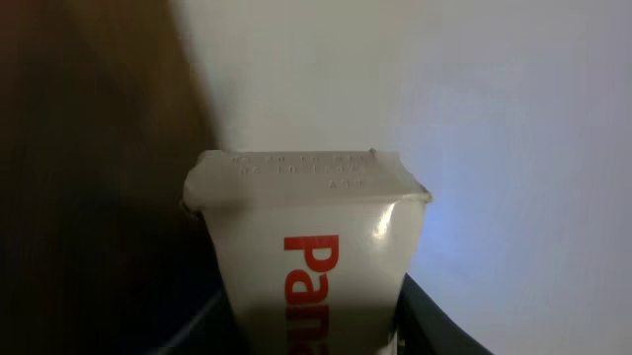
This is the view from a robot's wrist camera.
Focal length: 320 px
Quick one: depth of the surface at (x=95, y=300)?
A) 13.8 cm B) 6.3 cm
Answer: A
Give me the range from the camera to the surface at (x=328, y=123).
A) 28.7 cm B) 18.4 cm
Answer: B
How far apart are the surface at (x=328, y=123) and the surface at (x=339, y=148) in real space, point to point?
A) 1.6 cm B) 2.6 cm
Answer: A
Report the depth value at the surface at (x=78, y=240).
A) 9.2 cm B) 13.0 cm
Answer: B
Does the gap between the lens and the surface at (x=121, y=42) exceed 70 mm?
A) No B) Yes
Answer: B
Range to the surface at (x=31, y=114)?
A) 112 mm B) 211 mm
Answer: A
